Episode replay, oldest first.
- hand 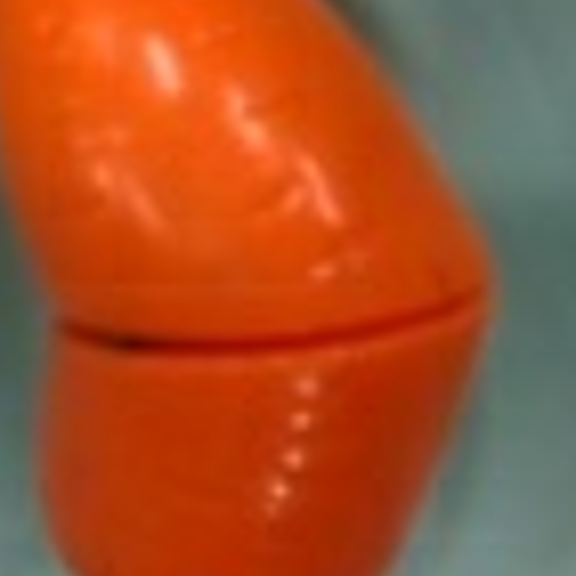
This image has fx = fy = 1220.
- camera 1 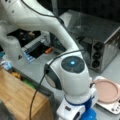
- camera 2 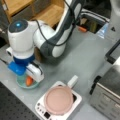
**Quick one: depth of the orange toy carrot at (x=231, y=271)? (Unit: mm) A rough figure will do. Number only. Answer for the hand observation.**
89

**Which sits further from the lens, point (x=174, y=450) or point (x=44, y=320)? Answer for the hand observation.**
point (x=44, y=320)

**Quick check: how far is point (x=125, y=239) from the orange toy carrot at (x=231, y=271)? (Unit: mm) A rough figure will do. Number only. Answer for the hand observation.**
8

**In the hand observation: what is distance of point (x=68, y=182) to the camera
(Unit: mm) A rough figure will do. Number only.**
91

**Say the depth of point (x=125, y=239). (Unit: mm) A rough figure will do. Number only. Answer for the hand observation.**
90

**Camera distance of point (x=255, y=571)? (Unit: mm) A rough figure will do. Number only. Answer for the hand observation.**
95

